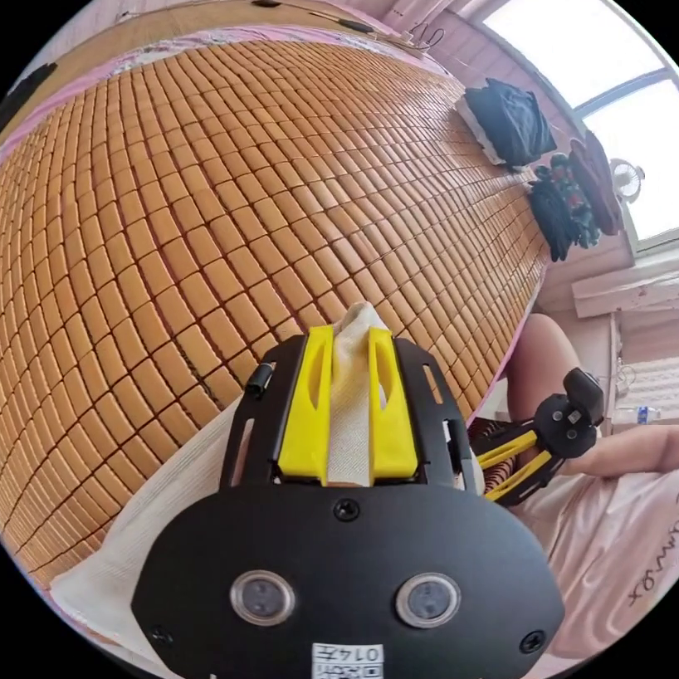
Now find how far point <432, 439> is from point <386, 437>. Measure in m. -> About 0.015 m.
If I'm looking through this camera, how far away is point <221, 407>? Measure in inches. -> About 6.9 in.
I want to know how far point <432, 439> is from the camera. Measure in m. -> I'd estimate 0.068 m.
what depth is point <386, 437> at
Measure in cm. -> Approximately 7.0 cm.
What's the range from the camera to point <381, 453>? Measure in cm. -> I'd estimate 6.6 cm.
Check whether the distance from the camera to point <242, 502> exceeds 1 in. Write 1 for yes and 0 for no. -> 1
